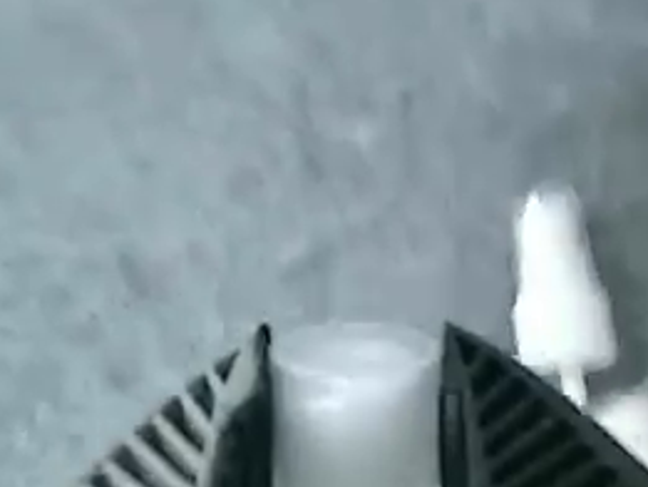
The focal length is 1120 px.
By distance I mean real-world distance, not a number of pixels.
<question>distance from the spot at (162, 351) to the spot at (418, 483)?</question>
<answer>156mm</answer>
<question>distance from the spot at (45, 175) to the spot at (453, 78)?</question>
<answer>106mm</answer>
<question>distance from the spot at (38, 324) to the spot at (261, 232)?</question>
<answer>59mm</answer>
